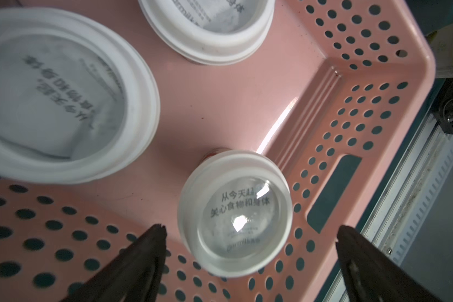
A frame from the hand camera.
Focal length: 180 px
If the yogurt cup at [77, 103] is to end up where the lid at [234, 214] is now, must it go right or left in the camera view?
Answer:
right
If a text caption were centered exactly between the yogurt cup at [77, 103] and the lid at [234, 214], on which side of the caption would the yogurt cup at [77, 103] be: left or right?
Answer:
left
Measuring distance in pixels from the image's bottom edge, which of the lid at [234, 214] or the yogurt cup at [77, 103] is closer?
Answer:
the lid
Plotting raw top-origin pixel (x, y) centers on a standard y-up chart, which point sits nearer the chart's top, the yogurt cup at [77, 103] or the lid at [234, 214]?
Answer:
the lid
